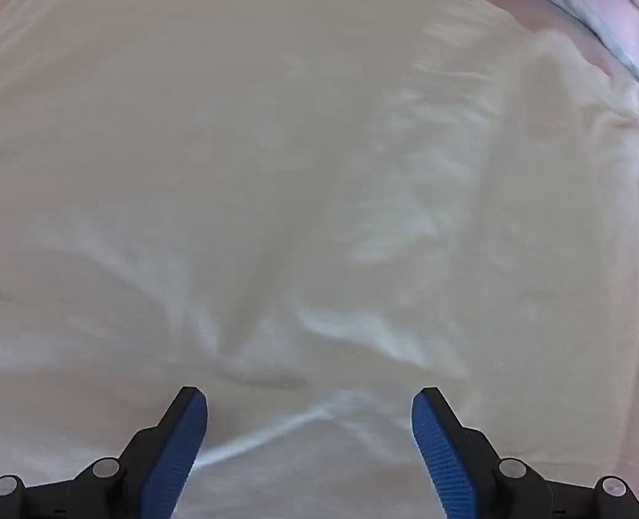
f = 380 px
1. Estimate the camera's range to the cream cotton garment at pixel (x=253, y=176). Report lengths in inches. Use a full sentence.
In camera coordinates, the cream cotton garment at pixel (x=253, y=176) has a depth of 7.5 inches.
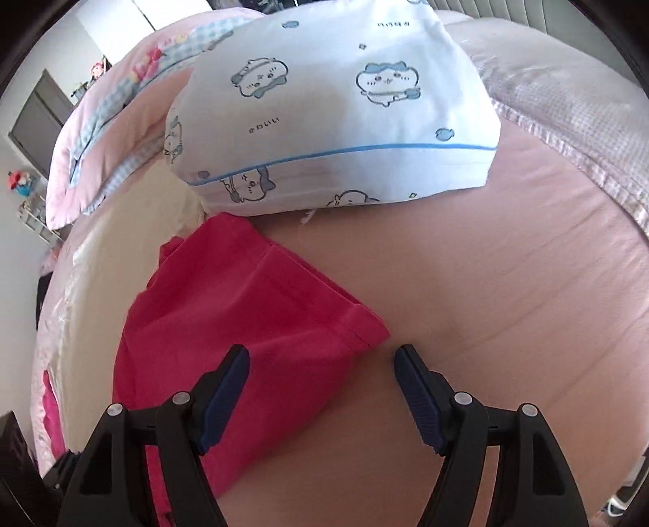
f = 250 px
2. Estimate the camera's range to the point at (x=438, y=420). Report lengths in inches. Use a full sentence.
In camera coordinates, the point at (x=438, y=420) has a depth of 2.6 inches.
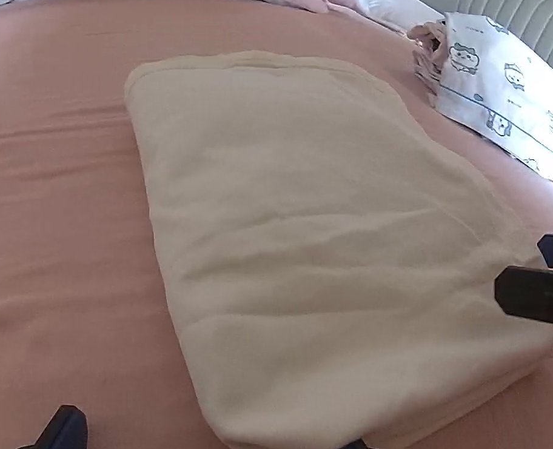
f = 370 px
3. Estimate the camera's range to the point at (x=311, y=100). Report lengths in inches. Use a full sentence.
In camera coordinates, the point at (x=311, y=100) has a depth of 7.8 inches.
